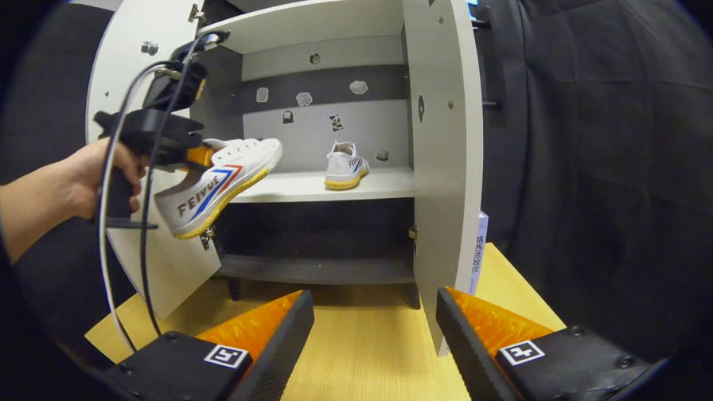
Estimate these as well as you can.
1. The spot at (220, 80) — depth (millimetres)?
535 mm
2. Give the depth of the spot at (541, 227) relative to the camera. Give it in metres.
0.876 m
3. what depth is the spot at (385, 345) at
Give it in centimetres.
43.7 cm
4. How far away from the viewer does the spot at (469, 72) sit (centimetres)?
15.9 cm
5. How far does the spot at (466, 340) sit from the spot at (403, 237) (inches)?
23.4 in
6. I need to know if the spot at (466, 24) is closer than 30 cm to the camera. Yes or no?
yes
